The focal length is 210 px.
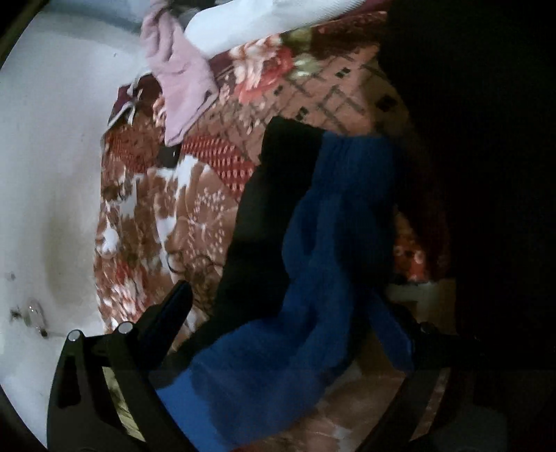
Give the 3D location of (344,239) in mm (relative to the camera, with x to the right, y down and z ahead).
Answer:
(34, 7, 106)

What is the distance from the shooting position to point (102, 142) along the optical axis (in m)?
0.476

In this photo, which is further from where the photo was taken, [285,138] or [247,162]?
[247,162]

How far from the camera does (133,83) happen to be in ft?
1.379

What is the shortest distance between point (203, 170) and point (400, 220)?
0.265m

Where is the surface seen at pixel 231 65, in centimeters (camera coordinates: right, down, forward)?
(-7.1, -24.6, 25.5)

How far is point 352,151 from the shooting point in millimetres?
115

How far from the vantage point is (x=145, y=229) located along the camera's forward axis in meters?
0.425

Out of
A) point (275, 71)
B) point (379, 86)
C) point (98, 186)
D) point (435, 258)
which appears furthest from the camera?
point (98, 186)

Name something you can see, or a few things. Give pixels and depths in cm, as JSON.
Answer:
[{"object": "pink cloth", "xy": [181, 80], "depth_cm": 33.1}]

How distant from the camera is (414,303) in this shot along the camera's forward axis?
10.6 cm

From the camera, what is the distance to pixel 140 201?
442mm

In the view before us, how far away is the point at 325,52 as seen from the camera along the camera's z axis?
0.158 meters

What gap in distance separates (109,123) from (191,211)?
48.2cm

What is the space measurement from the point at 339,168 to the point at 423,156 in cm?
5.7

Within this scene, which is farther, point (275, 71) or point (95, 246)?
point (95, 246)

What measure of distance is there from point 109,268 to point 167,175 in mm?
467

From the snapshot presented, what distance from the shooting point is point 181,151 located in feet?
1.163
